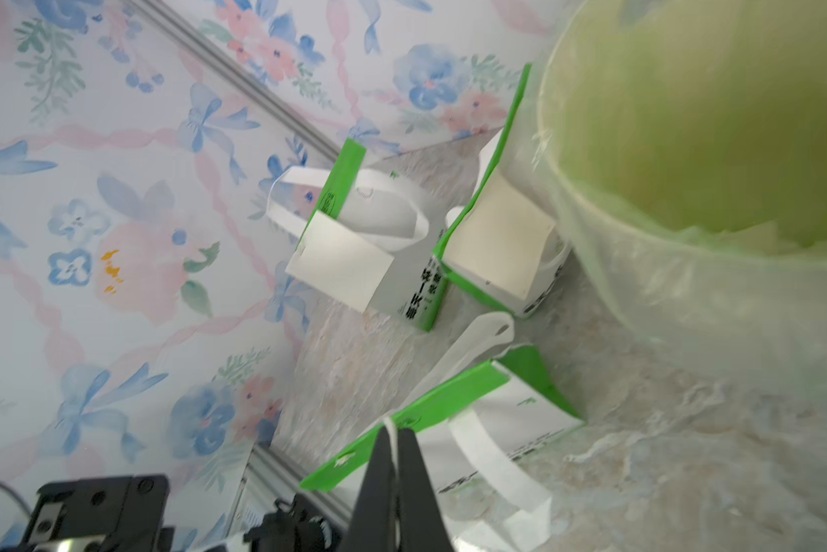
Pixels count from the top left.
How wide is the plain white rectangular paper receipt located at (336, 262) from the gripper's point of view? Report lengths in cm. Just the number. 12.4
